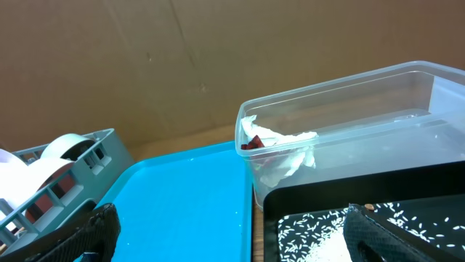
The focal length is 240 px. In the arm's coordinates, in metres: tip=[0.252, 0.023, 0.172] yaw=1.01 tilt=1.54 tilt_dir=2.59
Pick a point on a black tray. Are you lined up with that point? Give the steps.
Black tray: pixel (434, 181)
Where the gripper would land if lowered vertically: below the image
Offset right in the image ≈ 0.199 m
Offset up in the image ≈ 0.148 m
Image right, in the arm's axes = (cos(yaw), sin(yaw)) = (cos(1.01), sin(1.01)) = (0.532, 0.847)
Image up, in the arm's axes = (-sin(yaw), cos(yaw)) = (-0.847, 0.532)
Move = offset right × image right + offset up × image up = 0.199 × (0.532, 0.847) + 0.148 × (-0.847, 0.532) = (-0.019, 0.247) m
New position = tip + move = (0.252, 0.023) + (-0.019, 0.247) = (0.233, 0.270) m
Distance to move = √((-0.019)² + 0.247²) = 0.248 m
Lined up (within 0.02 m)? 0.248 ≥ 0.02, so no
